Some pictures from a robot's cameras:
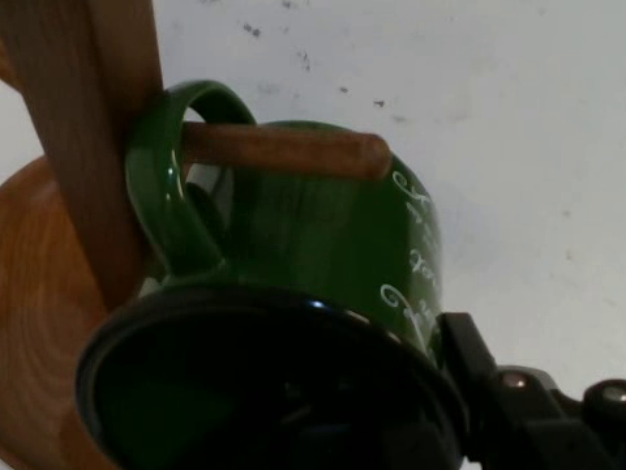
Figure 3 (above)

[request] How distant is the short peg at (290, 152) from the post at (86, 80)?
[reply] approximately 4.1 centimeters
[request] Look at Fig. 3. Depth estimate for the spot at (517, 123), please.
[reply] approximately 37.6 centimeters
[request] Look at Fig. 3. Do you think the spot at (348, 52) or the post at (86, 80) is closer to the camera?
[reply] the post at (86, 80)
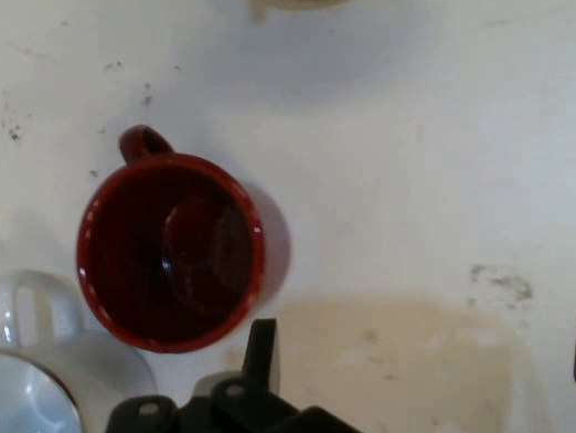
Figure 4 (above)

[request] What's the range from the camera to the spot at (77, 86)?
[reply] approximately 44.5 centimeters
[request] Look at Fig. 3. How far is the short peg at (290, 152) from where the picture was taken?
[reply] approximately 15.8 centimeters
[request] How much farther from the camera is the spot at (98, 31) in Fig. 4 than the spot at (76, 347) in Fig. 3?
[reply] 15.4 centimeters
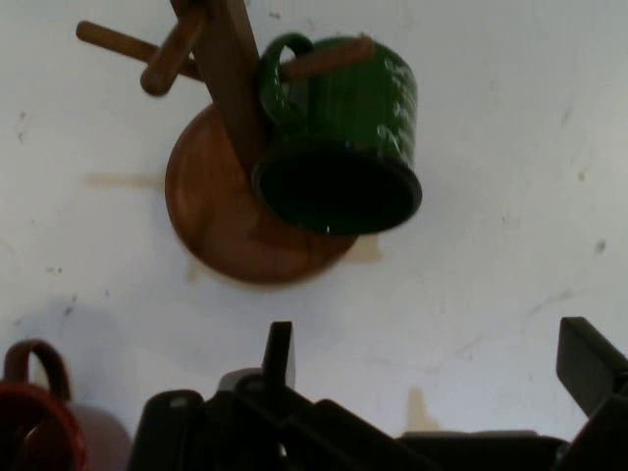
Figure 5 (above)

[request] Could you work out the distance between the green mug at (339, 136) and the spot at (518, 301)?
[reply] approximately 18.1 centimeters
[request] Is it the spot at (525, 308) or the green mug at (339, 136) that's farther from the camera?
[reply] the spot at (525, 308)
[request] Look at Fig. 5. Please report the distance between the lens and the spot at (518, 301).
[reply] approximately 38.8 centimeters
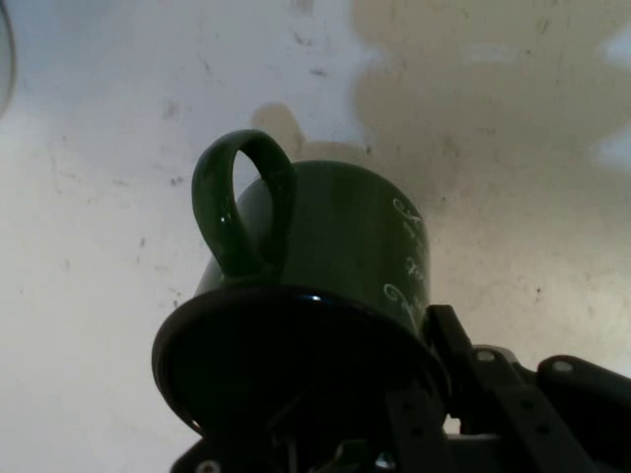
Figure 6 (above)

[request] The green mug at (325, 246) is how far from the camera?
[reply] approximately 15.1 centimeters
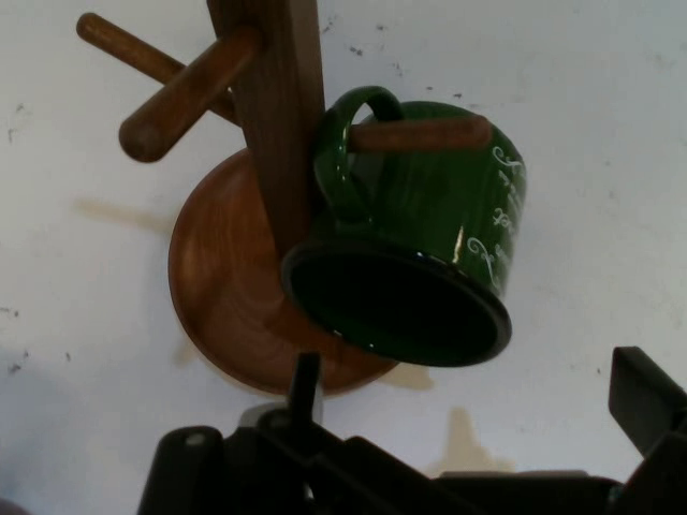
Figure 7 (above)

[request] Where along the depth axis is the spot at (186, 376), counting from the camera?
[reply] approximately 34.3 centimeters
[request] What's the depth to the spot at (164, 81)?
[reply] approximately 21.9 centimeters
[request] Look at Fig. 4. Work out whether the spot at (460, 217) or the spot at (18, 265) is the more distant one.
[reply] the spot at (18, 265)
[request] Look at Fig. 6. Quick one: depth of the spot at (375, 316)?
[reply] approximately 13.6 centimeters
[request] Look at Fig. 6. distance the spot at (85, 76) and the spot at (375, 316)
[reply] approximately 20.2 centimeters
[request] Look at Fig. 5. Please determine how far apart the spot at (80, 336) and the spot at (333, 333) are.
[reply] approximately 17.2 centimeters
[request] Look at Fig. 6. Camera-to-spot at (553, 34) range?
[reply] approximately 20.8 centimeters
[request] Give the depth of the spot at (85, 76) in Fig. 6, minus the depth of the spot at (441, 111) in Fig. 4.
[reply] -11.9 centimeters
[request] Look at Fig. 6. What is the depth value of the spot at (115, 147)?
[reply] approximately 28.2 centimeters
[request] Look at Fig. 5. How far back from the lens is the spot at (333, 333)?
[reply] approximately 39.2 centimeters
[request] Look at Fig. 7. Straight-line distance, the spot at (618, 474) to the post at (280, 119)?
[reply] approximately 24.2 centimeters
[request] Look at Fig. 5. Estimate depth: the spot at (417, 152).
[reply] approximately 43.2 centimeters
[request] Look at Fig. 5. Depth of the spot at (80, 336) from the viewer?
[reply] approximately 40.7 centimeters
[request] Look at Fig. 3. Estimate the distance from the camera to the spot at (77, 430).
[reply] approximately 27.8 centimeters
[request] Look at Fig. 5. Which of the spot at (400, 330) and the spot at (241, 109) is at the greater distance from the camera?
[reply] the spot at (400, 330)
